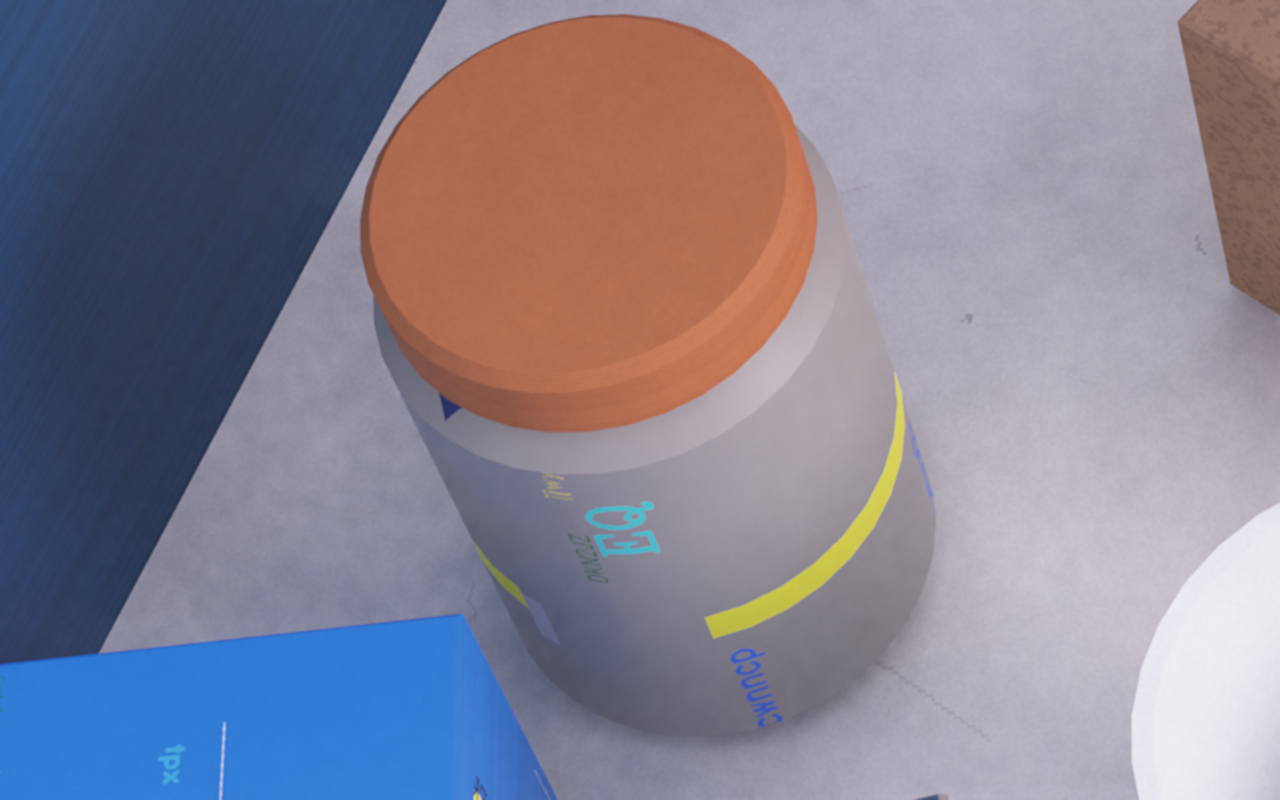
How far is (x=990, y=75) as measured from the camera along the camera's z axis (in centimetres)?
80.2

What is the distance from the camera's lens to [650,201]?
0.67 m

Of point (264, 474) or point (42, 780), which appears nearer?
point (42, 780)

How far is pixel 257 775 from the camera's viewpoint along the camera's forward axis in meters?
0.68

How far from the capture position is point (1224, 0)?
706 mm

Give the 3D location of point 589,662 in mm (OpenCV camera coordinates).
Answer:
(-8, 41, 726)

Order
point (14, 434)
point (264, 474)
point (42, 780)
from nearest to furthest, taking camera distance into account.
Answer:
point (42, 780) → point (14, 434) → point (264, 474)

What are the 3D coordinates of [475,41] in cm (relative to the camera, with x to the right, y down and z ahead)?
(-3.0, -6.5, 83.1)

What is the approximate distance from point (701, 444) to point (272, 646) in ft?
0.25

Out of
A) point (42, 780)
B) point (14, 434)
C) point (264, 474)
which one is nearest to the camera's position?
point (42, 780)

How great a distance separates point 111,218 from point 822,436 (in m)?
0.13

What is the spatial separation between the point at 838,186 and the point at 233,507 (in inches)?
4.64

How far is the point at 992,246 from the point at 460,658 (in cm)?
14.5

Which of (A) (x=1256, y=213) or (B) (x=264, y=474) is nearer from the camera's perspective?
(A) (x=1256, y=213)

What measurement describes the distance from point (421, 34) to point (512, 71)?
14.7 cm

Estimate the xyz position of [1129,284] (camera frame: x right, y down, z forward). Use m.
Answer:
(0.082, -0.019, 0.773)

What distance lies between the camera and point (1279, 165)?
719 millimetres

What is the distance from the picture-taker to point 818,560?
708mm

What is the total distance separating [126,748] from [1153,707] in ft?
0.52

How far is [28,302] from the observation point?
0.73m

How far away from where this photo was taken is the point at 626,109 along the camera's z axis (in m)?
0.68

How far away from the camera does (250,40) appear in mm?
774
